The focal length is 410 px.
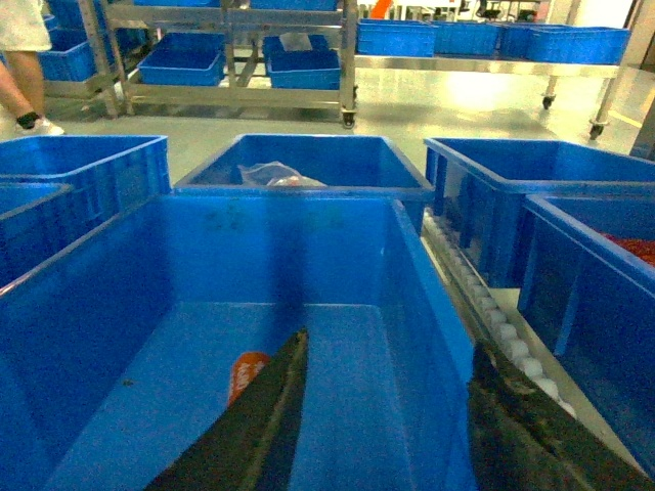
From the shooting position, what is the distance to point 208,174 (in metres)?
0.668

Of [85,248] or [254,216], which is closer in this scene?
[85,248]

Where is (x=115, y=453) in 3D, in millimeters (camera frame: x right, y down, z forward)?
(-189, 172, 356)

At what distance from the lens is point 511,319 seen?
0.627m

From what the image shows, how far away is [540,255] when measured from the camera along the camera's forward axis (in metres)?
0.516

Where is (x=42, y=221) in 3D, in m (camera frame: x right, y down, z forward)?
(-0.351, -0.041, 0.495)

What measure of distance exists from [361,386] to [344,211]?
0.704ft

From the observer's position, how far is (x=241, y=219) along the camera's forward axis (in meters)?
0.531

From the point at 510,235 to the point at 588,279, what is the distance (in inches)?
6.96

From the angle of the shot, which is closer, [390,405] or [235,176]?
[390,405]

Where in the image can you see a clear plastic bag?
[272,175]

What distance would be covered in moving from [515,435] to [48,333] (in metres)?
0.366

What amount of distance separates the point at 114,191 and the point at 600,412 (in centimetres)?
78.1

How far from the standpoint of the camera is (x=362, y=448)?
364mm

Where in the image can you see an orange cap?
(245, 375)

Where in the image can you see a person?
(20, 61)

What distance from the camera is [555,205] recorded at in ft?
1.790

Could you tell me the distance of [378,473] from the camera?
34.2 cm

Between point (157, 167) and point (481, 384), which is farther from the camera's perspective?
point (157, 167)

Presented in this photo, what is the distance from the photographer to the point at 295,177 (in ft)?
2.497

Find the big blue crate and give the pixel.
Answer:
(102,297)
